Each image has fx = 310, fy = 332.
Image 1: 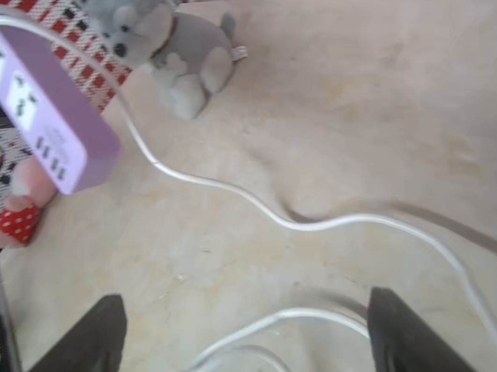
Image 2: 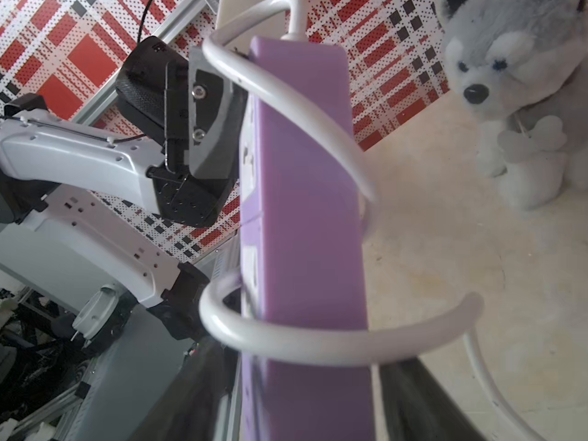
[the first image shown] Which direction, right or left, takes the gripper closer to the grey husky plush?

left

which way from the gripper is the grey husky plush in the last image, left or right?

right

